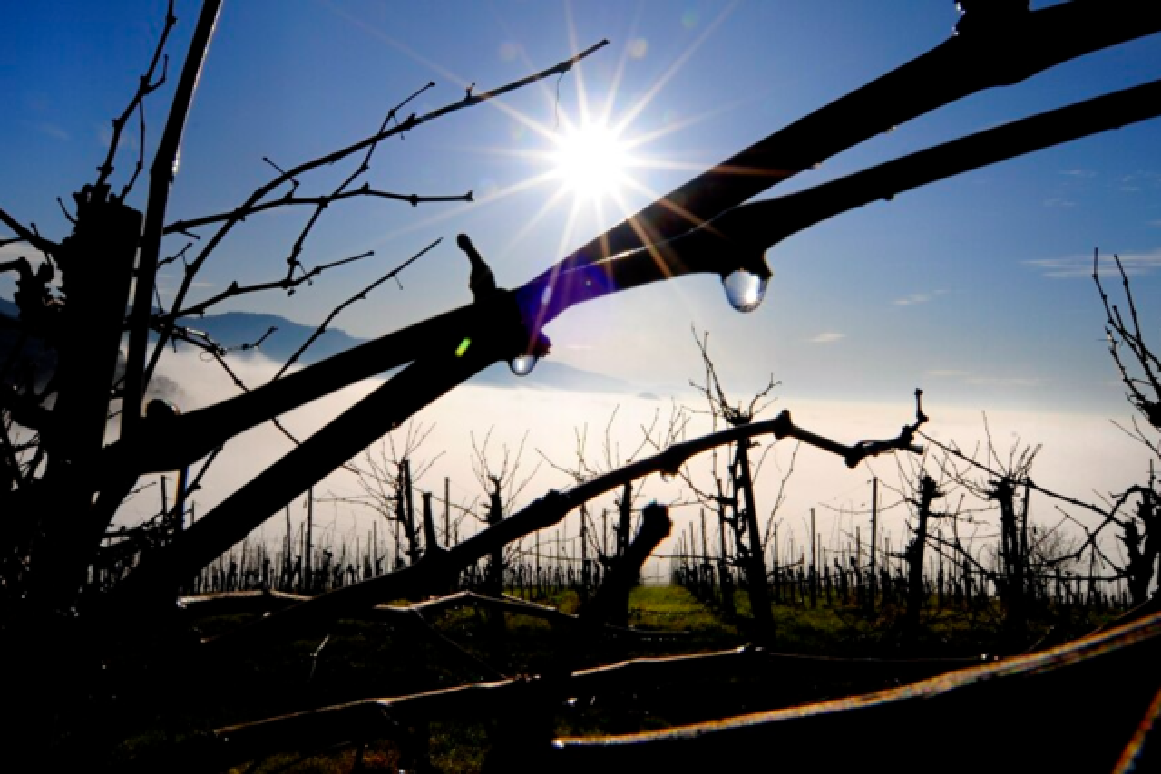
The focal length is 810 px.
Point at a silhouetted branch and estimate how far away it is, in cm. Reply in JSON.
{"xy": [461, 551], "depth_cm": 38.8}
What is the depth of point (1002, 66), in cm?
29.3
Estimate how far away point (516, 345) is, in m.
0.339
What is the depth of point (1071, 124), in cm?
28.8
